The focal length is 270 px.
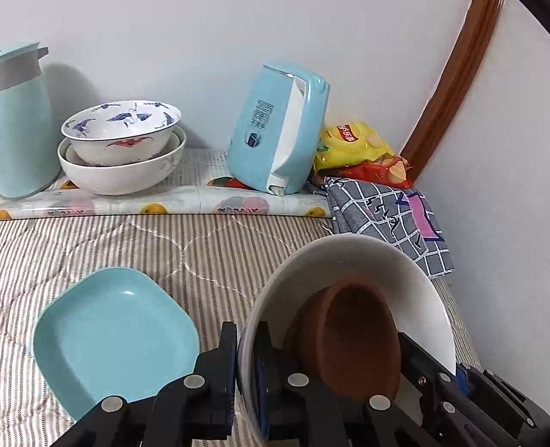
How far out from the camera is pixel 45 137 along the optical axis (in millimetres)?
271

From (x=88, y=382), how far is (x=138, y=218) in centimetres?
22.2

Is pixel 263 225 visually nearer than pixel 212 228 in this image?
No

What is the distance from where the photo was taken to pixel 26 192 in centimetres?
27.4

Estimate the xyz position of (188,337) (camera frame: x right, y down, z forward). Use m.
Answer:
(-0.074, 0.099, 0.206)

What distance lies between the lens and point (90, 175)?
26.2 centimetres

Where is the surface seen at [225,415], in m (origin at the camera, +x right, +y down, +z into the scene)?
(-0.013, 0.055, 0.061)

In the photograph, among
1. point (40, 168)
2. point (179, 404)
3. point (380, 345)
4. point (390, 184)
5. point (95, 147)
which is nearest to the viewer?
point (179, 404)

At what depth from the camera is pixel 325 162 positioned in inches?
19.03

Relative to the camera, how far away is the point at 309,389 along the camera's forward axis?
0.069 m

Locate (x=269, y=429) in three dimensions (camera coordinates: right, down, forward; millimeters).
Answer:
(0, 59, 60)

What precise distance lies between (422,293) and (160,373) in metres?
0.222

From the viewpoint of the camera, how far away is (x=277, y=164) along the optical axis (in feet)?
1.261

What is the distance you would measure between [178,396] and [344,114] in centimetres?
60.3

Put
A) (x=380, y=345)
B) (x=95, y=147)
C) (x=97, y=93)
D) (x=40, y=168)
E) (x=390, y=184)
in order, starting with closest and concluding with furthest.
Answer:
(x=380, y=345), (x=95, y=147), (x=40, y=168), (x=97, y=93), (x=390, y=184)

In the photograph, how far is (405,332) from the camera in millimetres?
141

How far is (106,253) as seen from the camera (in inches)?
10.71

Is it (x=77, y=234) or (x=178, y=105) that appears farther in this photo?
(x=178, y=105)

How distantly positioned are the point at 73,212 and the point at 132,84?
246 mm

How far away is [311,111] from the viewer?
310 millimetres

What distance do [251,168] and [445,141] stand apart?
1.763 ft

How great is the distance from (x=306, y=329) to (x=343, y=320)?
0.036m

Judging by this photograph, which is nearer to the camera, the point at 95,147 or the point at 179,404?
the point at 179,404
